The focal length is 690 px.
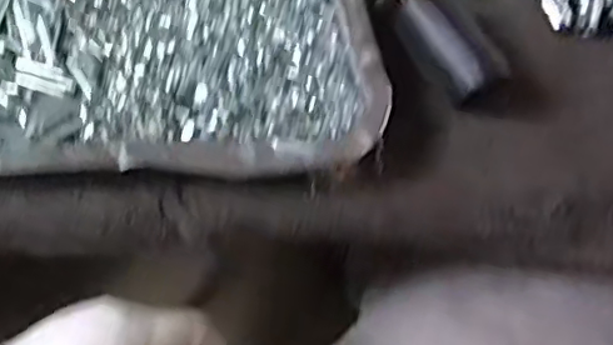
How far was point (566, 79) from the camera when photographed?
0.421m

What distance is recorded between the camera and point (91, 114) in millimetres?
341

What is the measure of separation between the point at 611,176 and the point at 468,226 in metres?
0.074

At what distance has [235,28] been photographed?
37.6 cm

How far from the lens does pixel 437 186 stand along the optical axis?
38.0cm

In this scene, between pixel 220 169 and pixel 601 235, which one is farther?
pixel 601 235

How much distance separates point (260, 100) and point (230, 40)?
0.040 m

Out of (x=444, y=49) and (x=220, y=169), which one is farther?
(x=444, y=49)

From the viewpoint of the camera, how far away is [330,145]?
1.160ft

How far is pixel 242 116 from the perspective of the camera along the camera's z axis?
35.3cm

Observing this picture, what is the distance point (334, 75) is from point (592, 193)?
0.135 metres

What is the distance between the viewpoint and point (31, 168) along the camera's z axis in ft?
1.027

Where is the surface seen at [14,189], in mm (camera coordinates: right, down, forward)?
(-145, 10, 329)

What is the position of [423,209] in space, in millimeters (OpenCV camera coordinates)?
(55, 17, 380)

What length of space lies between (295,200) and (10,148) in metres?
0.144

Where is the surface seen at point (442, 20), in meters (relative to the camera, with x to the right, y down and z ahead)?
(0.069, -0.082, 0.390)

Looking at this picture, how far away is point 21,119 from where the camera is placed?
1.073 ft

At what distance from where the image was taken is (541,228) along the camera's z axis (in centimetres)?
39.4

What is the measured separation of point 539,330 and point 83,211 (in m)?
0.269
